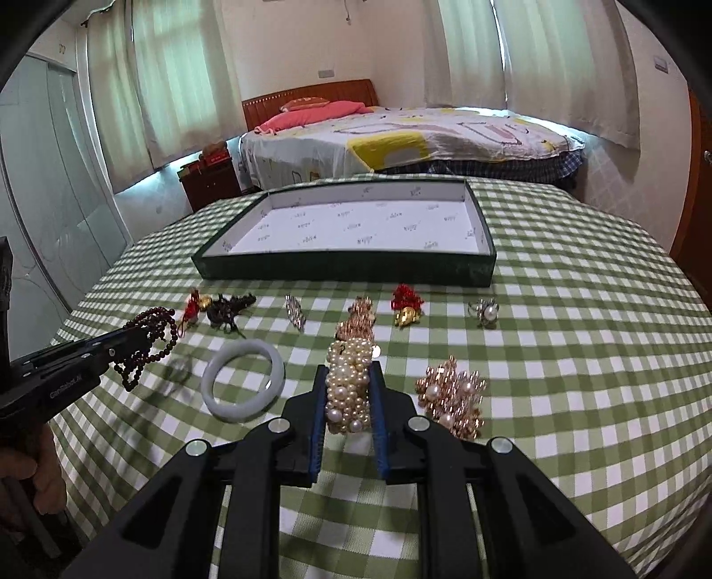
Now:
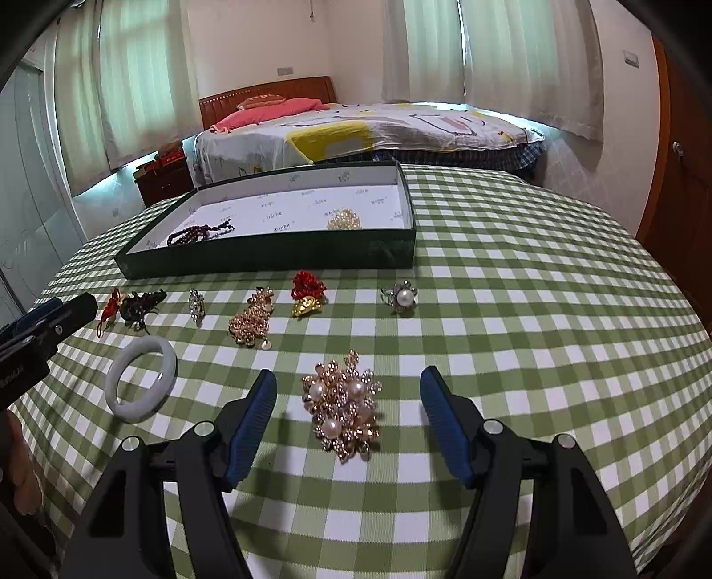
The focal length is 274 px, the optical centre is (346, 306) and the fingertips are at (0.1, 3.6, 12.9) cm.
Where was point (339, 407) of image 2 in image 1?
[453, 403]
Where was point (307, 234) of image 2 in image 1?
[403, 253]
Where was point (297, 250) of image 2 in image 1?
[391, 265]
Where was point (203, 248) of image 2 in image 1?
[297, 257]
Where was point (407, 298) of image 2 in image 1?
[492, 313]
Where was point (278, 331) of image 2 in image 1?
[383, 339]
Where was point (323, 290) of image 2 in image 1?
[420, 303]
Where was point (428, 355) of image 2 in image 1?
[509, 361]
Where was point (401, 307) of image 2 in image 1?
[487, 320]
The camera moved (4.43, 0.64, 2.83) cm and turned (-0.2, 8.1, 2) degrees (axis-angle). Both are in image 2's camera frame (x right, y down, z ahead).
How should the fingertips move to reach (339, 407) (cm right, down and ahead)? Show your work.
Match in image 1: (453, 403)
Lens distortion: too large to triangulate
Estimated depth ≈ 11.8 cm
Right of the camera ≈ -0.3 cm
Down from the camera ≈ 4.6 cm
Offset = (right, down, depth) - fingertips = (-0.3, 4.6, 11.8) - (0.1, 3.6, 12.9) = (-0.4, 1.0, -1.1) cm
Would the fingertips close on that exact spot? yes
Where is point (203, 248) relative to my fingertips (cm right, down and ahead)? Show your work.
Match in image 1: (297, 257)
Lens distortion: too large to triangulate
Estimated depth ≈ 21.6 cm
Right of the camera ≈ -12.8 cm
Down from the camera ≈ -5.1 cm
Offset = (right, down, depth) - fingertips = (-12.8, -5.1, 21.6) - (0.1, 3.6, 12.9) = (-12.9, -8.7, 8.7) cm
Would the fingertips close on that exact spot? no
